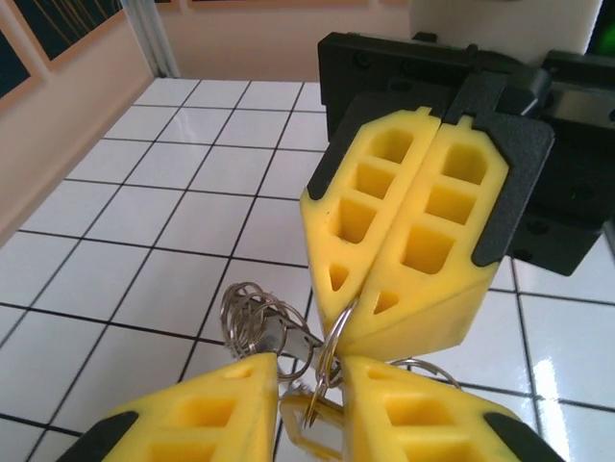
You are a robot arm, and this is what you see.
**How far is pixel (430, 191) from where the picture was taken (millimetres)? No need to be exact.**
94 millimeters

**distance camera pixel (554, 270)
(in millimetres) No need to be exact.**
135 millimeters

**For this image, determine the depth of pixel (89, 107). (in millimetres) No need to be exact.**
635 millimeters

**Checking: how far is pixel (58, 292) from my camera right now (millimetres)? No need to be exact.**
418 millimeters

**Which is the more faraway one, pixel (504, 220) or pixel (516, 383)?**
pixel (516, 383)

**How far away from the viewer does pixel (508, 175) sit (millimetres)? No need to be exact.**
89 millimeters

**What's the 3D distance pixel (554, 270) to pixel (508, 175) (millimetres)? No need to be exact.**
67 millimeters

